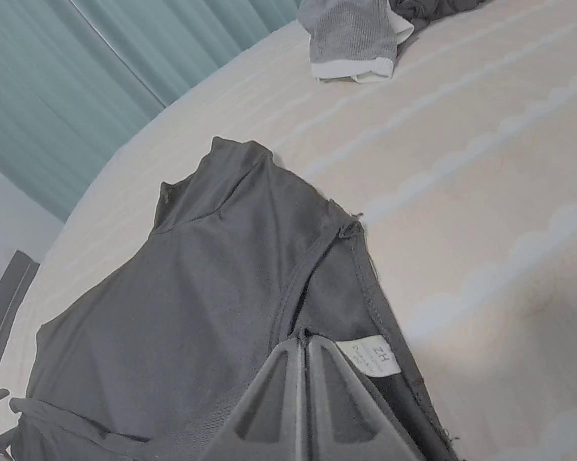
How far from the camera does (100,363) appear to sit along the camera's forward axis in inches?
8.65

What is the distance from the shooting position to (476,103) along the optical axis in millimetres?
163

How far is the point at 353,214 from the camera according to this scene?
0.172 metres

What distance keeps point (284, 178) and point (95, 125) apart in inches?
76.58

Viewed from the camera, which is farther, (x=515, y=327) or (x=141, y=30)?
(x=141, y=30)

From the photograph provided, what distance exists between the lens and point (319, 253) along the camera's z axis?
0.161 metres

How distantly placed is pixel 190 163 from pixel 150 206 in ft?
0.318

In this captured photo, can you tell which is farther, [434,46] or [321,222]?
[434,46]

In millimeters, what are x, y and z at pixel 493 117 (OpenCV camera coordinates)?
(151, -80, 147)

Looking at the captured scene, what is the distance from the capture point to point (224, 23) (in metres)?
1.142

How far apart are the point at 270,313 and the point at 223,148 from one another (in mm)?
250

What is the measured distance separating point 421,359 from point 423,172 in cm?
11.6

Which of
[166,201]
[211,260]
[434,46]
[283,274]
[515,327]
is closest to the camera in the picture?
[515,327]

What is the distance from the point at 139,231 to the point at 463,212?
39.7 cm

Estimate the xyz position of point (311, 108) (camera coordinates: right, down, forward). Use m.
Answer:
(0.027, -0.147, 0.295)

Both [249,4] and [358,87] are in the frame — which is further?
[249,4]

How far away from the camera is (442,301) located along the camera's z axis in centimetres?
11.4

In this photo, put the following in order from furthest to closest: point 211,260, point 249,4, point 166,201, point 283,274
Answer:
point 249,4, point 166,201, point 211,260, point 283,274

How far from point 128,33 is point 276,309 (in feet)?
5.663

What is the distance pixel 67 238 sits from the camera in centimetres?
73.3

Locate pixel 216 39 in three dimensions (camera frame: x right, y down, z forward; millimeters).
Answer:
(-410, -1051, 1201)

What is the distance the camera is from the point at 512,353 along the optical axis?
0.083 m

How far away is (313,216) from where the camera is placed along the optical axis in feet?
0.586
